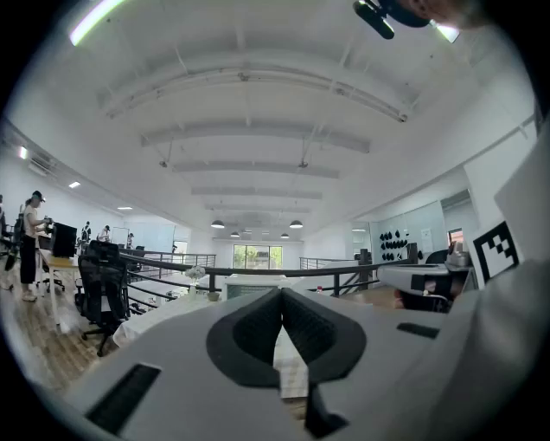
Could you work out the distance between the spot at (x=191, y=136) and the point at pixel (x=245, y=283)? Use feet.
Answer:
10.2 feet
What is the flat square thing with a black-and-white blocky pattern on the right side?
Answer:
A fiducial marker
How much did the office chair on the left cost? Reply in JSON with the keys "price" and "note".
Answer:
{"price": null, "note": "The photo doesn't show what the chair cost, so I can't tell."}
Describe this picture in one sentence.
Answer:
A fisheye view from a gripper with dark fingers shows a bright, white-ceilinged workspace with desks, office chairs, railings and a few people on the left.
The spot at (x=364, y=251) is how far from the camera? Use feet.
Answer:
9.4 feet
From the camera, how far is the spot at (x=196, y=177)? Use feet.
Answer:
13.5 feet
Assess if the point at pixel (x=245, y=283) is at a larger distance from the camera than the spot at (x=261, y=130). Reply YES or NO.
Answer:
NO
